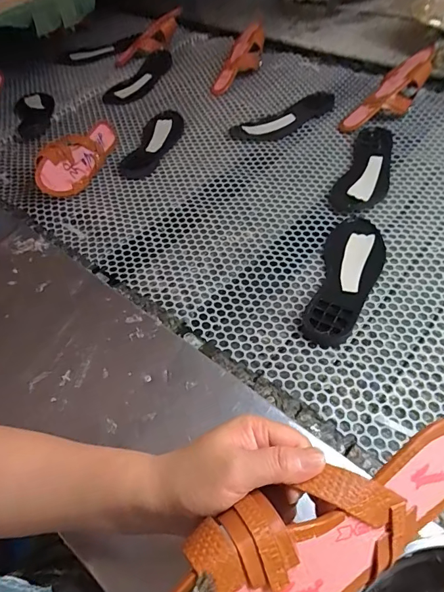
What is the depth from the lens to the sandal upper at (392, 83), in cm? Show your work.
Edge pixels: (434, 45), (350, 132)
True size across the line of sight ≈ 25.0 cm
Size in the image = sqrt((434 - 350)^2 + (132 - 45)^2) = 121 px
Focal length ≈ 410 px
Distance from the camera = focal length * true size / size in the image = 410 * 25.0 / 121 = 84.7 cm
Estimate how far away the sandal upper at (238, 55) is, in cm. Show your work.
Edge pixels: (258, 22), (221, 94)
True size across the line of sight ≈ 20.0 cm
Size in the image = sqrt((258 - 221)^2 + (94 - 22)^2) = 81 px
Distance from the camera = focal length * true size / size in the image = 410 * 20.0 / 81 = 101.2 cm
